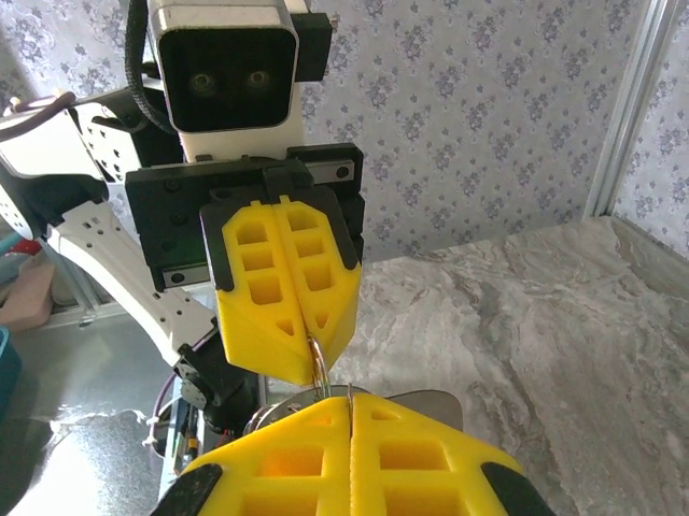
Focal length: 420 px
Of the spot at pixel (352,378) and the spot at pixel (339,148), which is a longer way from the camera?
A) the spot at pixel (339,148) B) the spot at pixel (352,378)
B)
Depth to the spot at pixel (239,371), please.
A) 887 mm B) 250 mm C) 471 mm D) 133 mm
C)
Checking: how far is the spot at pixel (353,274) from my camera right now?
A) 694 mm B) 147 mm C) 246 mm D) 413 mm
B)
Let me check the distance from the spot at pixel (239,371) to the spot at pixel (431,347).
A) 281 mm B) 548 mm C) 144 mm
A)
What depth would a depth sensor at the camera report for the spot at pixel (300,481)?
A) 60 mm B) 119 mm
A)
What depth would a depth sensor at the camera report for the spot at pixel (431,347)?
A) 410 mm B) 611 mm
B)
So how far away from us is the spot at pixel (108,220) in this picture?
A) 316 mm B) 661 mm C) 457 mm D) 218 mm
C)
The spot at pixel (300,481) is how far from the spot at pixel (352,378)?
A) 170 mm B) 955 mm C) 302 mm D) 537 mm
D)
